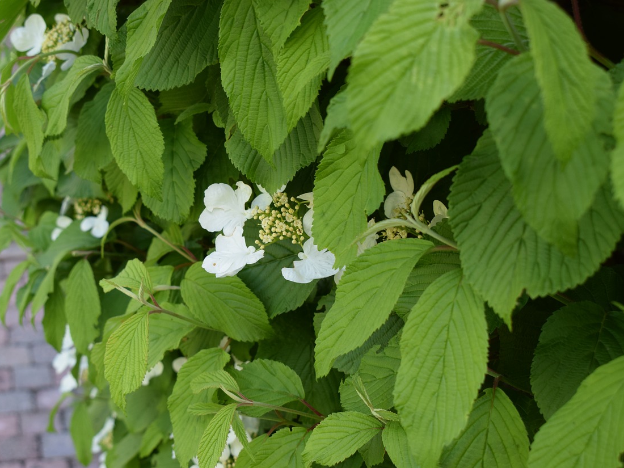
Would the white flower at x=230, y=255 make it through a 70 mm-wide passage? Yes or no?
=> yes
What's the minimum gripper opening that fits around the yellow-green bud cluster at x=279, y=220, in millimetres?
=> 31
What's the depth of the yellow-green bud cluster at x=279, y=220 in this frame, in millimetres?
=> 566
